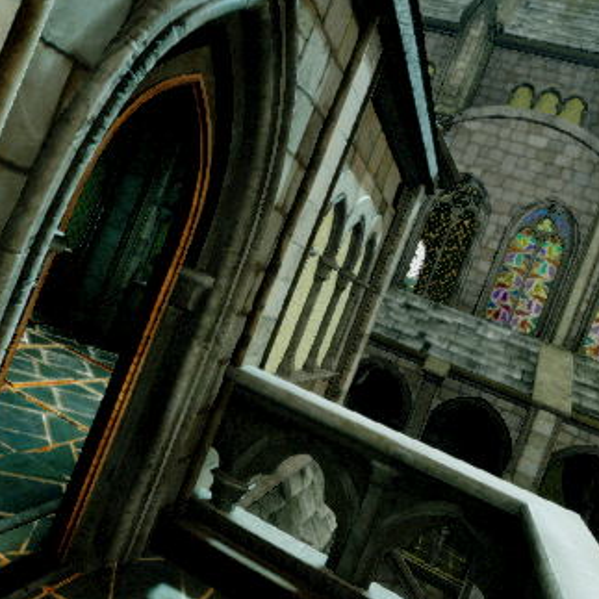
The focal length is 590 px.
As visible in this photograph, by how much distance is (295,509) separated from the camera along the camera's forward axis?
6.57m

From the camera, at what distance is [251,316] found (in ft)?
13.3

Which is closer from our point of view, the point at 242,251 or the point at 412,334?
the point at 242,251

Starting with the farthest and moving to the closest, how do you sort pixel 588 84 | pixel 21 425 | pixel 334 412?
pixel 588 84 > pixel 21 425 > pixel 334 412

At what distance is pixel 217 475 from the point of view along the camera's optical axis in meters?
4.10

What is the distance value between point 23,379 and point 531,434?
44.5 ft

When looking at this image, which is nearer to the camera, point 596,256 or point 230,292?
point 230,292

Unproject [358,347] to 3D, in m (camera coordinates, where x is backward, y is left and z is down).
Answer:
(-8.30, -0.81, 0.65)

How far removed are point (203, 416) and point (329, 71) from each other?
242 centimetres

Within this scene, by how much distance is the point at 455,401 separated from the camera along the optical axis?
56.7 ft

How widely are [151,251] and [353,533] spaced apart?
6855 mm

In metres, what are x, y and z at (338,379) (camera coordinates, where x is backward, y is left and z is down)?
(-8.30, -0.53, 1.08)

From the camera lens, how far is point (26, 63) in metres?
1.56

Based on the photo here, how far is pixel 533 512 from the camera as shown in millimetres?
3315

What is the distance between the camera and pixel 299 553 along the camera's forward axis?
3.97 meters

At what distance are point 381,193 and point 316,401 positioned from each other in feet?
11.9

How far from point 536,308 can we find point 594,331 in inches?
131

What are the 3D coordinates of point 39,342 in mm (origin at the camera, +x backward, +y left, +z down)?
(-8360, 3690, 594)

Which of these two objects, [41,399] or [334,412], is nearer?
[334,412]

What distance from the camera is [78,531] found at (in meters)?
3.46

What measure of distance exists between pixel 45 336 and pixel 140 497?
5960 millimetres

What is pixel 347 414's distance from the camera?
13.0ft

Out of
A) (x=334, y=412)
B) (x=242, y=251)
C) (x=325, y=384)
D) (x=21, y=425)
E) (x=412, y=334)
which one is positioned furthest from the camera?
(x=412, y=334)
